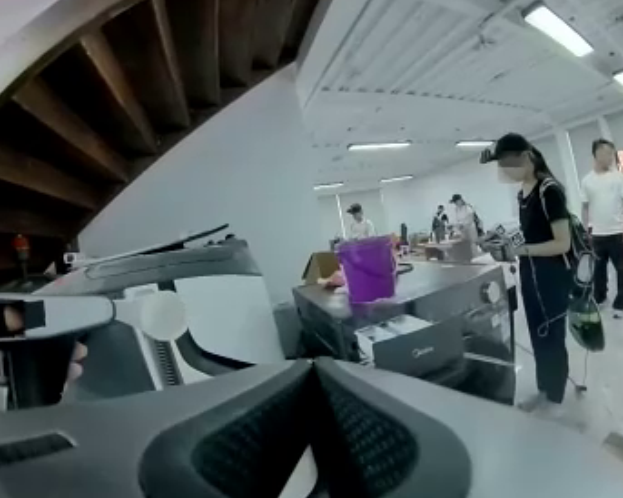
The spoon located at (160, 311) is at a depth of 0.24 m.
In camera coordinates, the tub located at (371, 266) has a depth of 0.71 m.
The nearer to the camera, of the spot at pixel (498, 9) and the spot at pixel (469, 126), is the spot at pixel (498, 9).
